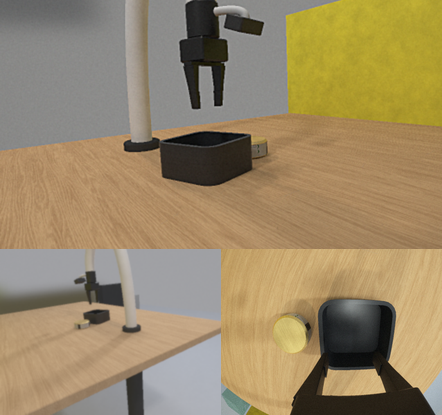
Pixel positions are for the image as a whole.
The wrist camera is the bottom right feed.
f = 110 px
> Measure the gap from the fingertips to the can. Round it.
roughly 14 cm
